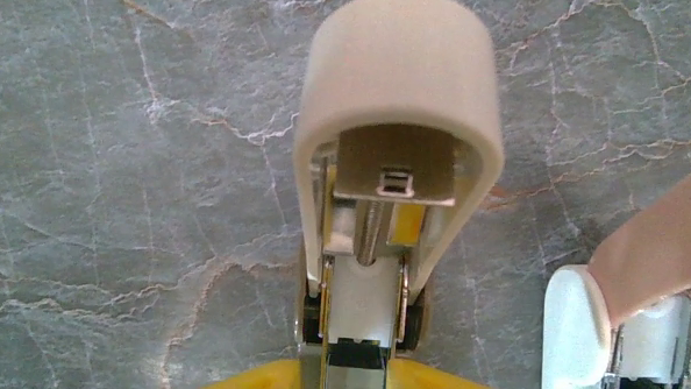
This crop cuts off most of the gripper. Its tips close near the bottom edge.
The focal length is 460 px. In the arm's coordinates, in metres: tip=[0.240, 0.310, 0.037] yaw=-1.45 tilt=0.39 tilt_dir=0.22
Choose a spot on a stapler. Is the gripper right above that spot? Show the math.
Stapler: pixel (398, 63)
Spot straight below the gripper: (346, 376)
Offset right in the image ≈ 0.007 m
Offset up in the image ≈ 0.052 m
Image right, in the arm's axes = (cos(yaw), sin(yaw)) = (cos(-1.45), sin(-1.45)) = (0.121, -0.993)
Image up, in the arm's axes = (-sin(yaw), cos(yaw)) = (0.993, 0.121)
Move = offset right × image right + offset up × image up = 0.007 × (0.121, -0.993) + 0.052 × (0.993, 0.121) = (0.052, -0.001) m
Goal = tip + move = (0.240, 0.310) + (0.052, -0.001) = (0.292, 0.309) m
Distance to move = √(0.052² + (-0.001)²) = 0.052 m
Lined up (within 0.02 m)? 0.052 ≥ 0.02, so no
